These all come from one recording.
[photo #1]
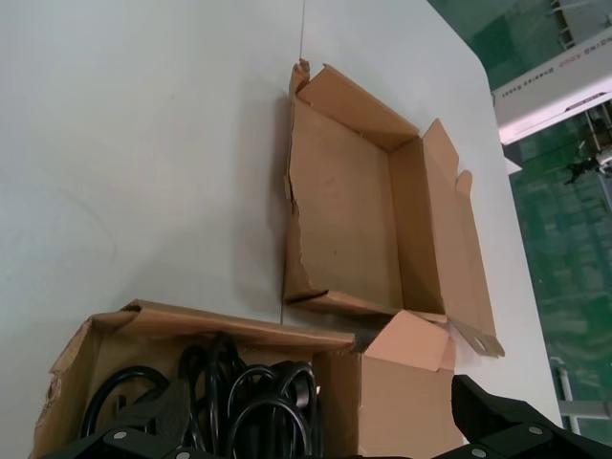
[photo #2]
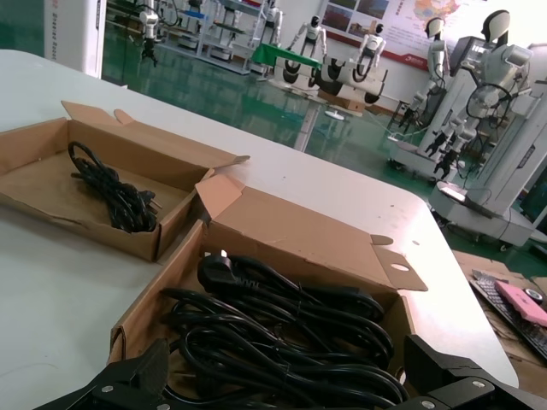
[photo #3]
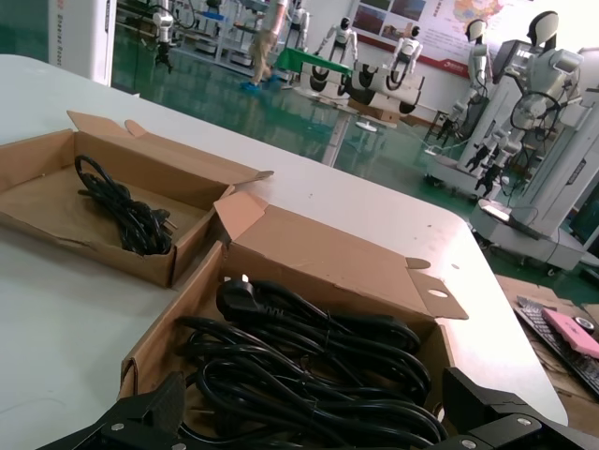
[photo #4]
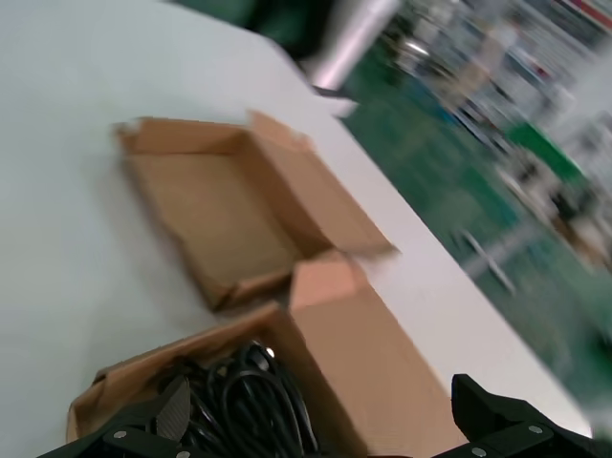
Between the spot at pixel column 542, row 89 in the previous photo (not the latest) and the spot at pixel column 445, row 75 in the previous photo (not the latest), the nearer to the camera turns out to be the spot at pixel column 542, row 89 in the previous photo (not the latest).
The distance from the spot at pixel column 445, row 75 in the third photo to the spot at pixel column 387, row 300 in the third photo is 505.0 cm.
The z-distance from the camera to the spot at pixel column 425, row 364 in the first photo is 38.7 cm.
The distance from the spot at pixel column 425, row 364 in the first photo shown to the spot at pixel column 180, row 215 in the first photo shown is 28.4 cm.
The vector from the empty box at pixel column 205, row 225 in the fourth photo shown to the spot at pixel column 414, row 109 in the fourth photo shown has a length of 401.8 cm.
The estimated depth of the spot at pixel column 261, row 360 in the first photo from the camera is 29.7 cm.
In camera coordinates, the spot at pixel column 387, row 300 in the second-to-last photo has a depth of 38.7 cm.
